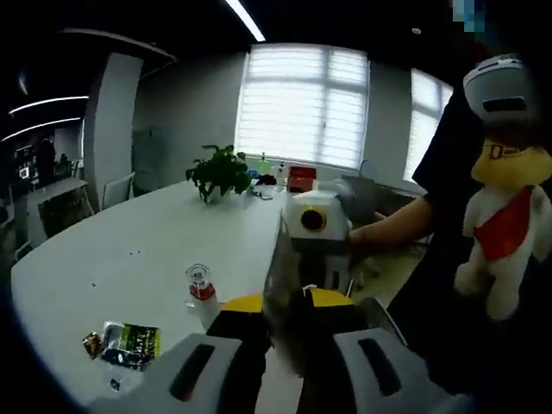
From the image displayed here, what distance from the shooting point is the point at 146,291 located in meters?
0.353

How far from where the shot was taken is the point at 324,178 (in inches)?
93.47

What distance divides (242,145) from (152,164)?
6.161 feet

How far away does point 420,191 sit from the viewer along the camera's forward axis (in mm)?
2141

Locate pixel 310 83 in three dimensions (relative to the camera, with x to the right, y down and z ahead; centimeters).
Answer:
(40.3, -166.6, 203.3)

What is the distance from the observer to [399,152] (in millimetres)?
2048

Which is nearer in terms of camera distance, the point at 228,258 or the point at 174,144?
the point at 228,258

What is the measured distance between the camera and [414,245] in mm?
2309

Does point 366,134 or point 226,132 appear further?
point 226,132

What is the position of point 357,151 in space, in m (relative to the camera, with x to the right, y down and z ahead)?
(1.041, -0.744, 2.224)

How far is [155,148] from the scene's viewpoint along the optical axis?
2.635m

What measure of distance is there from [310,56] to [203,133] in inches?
76.87

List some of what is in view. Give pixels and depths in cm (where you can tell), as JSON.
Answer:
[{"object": "red band", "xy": [200, 289]}, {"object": "small sachet", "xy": [91, 343]}, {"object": "tube", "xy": [283, 276]}, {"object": "potted plant", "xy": [219, 171], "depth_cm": 93.0}, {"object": "white table", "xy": [129, 250], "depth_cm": 48.0}, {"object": "green packet", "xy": [131, 343]}]

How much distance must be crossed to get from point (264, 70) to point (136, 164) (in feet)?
9.814

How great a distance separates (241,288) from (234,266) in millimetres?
98

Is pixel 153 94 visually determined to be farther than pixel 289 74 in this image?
Yes

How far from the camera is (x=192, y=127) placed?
96.11 inches

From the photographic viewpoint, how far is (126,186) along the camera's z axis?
3.313ft
